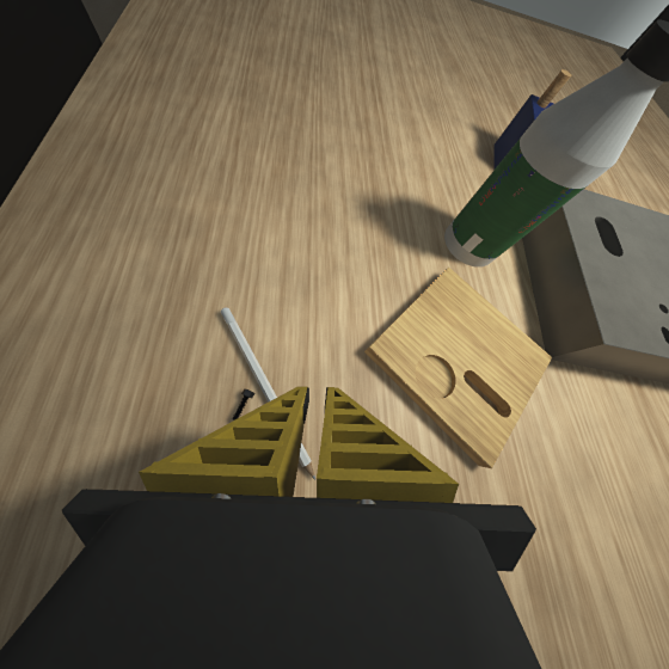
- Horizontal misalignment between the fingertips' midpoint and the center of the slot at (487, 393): 15.4 cm
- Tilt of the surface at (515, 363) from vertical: 90 degrees
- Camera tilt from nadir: 23 degrees
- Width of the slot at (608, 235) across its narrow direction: 2.5 cm
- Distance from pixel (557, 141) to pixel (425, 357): 17.9 cm
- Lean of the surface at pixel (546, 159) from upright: 0 degrees
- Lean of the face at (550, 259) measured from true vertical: 0 degrees
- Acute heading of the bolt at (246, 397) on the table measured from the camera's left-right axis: 69 degrees
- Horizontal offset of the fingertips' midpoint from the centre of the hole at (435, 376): 11.0 cm
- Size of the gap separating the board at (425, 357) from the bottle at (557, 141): 3.4 cm
